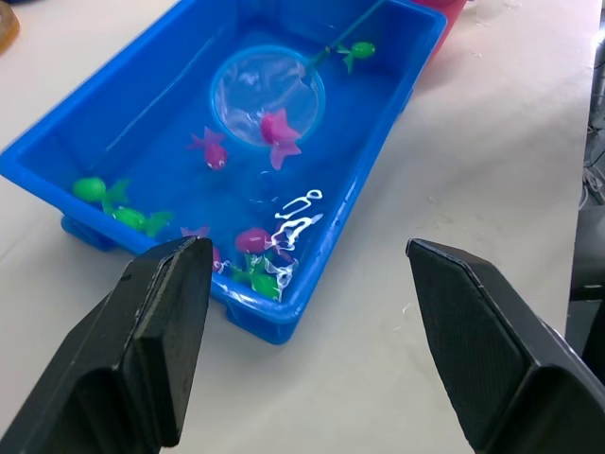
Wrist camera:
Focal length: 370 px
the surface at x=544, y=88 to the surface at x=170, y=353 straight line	45 centimeters
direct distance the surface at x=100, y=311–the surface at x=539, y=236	32 centimeters
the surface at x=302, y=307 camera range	18 centimeters
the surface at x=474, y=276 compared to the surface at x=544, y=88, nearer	the surface at x=474, y=276
